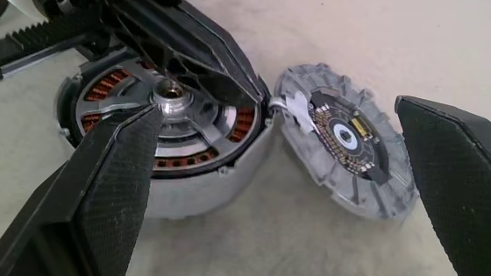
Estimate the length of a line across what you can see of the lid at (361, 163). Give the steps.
True size ≈ 9.1 cm
Opposite edges: (293, 67), (400, 218)
Size in pixels = sqrt((400 - 293)^2 + (218 - 67)^2) = 185 px
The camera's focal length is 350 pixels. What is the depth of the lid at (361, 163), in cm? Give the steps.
Depth = focal length * true size / size in pixels = 350 * 9.1 / 185 = 17.2 cm
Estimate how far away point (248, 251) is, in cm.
13.4
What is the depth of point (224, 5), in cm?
25.4
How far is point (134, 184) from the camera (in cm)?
7.9
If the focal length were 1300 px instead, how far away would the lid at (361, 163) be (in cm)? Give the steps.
Depth = focal length * true size / size in pixels = 1300 * 9.1 / 185 = 63.9 cm
